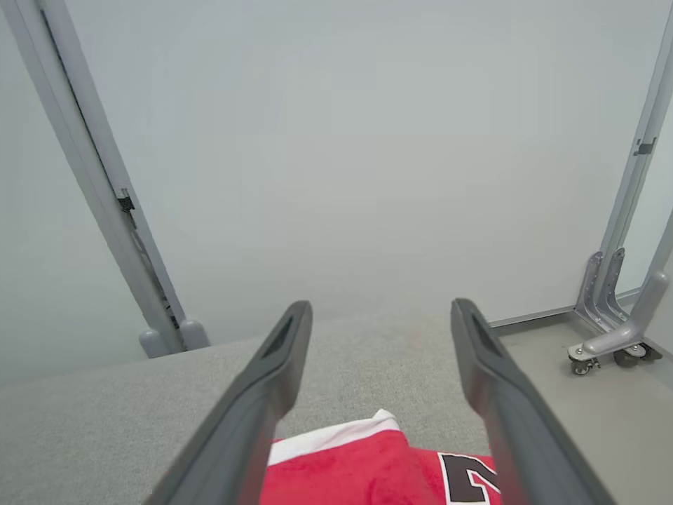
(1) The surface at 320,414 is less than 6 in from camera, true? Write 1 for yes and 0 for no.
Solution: 0
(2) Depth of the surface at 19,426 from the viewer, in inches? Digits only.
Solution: 12.8
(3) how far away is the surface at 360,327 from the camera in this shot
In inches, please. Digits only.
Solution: 16.0
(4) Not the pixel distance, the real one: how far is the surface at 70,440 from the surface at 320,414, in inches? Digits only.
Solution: 8.5
